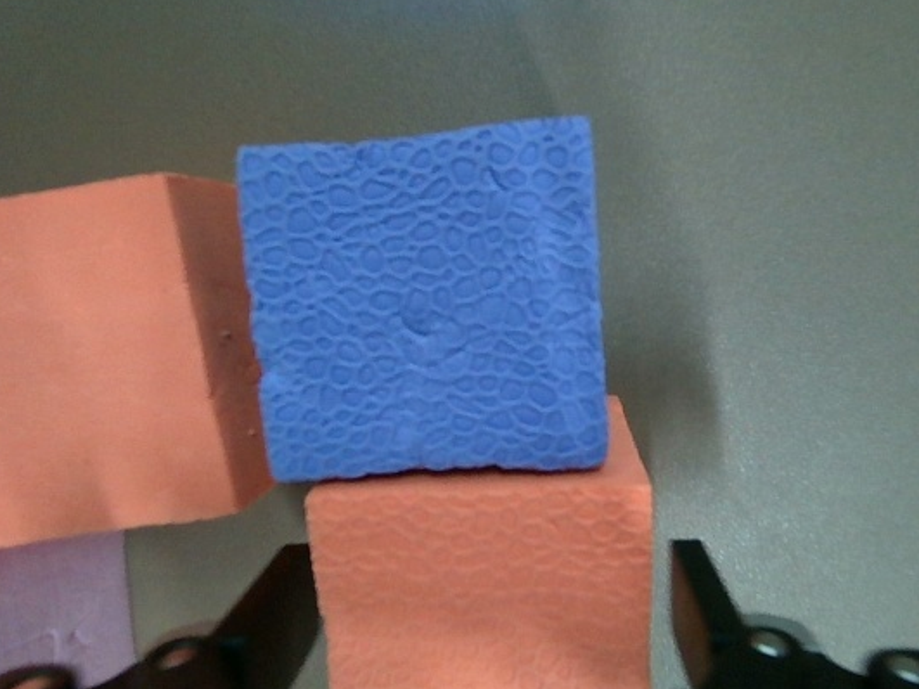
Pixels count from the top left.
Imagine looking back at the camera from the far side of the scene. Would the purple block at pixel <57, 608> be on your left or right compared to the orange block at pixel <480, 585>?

Right.

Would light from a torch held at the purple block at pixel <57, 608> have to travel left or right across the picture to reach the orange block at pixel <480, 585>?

Right.

